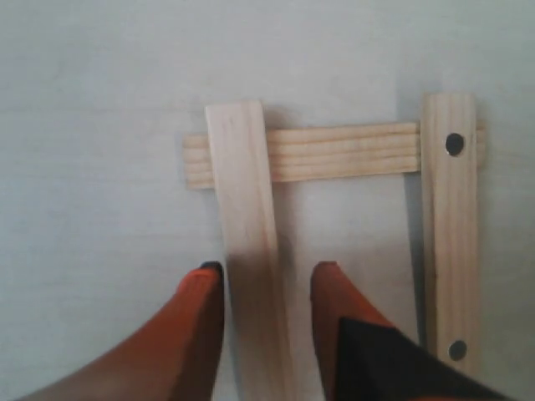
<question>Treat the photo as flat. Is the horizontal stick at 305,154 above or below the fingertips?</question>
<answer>above</answer>
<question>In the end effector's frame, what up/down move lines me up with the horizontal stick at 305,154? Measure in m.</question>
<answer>0.035 m up</answer>
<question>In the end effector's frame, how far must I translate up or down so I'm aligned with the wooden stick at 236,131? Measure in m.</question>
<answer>0.044 m up</answer>
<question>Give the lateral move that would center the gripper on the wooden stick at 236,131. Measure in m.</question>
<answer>0.010 m left</answer>
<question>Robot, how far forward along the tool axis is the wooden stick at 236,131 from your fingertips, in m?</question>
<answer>approx. 0.013 m</answer>
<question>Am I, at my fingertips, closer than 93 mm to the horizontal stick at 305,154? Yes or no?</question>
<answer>yes</answer>
